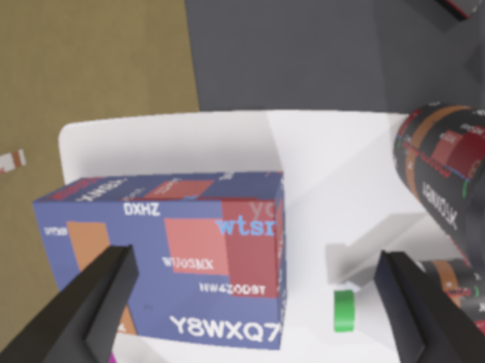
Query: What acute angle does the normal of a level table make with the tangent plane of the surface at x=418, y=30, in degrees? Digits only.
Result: 90
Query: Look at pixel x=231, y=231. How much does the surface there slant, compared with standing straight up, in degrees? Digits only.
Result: 90
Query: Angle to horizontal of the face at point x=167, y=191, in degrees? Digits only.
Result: 90
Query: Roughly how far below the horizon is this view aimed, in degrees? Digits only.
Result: 70
